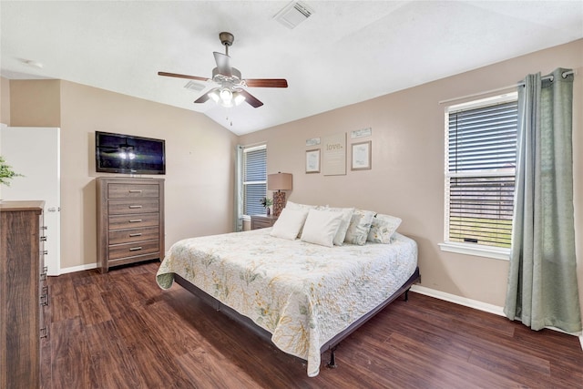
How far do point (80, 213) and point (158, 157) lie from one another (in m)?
1.40

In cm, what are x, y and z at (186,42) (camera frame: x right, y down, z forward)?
(-118, -171, 277)

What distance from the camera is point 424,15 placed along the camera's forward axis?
215 centimetres

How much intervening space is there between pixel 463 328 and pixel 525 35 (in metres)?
2.63

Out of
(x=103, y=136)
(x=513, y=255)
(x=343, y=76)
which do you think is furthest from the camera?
(x=103, y=136)

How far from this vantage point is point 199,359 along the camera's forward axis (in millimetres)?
1776

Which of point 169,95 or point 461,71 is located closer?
point 461,71

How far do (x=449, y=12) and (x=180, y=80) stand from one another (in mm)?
3404

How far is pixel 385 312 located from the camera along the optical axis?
2484 mm

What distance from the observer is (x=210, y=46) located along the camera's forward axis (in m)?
2.83

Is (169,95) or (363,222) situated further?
(169,95)

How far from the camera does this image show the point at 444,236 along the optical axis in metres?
2.79

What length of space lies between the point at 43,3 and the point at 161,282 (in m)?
2.91

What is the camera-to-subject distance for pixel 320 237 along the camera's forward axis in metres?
2.64

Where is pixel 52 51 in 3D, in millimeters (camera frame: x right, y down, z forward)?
(-2823, -1688, 2916)

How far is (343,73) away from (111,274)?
4.20 meters

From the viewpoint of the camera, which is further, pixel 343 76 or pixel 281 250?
pixel 343 76

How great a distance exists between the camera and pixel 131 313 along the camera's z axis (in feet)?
7.89

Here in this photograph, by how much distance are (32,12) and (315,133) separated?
342cm

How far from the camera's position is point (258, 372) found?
165 cm

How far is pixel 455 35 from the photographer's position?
227 centimetres

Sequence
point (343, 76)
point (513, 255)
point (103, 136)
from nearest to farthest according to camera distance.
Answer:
point (513, 255) < point (343, 76) < point (103, 136)

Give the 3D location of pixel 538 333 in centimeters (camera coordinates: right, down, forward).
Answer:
(210, 118, 210)
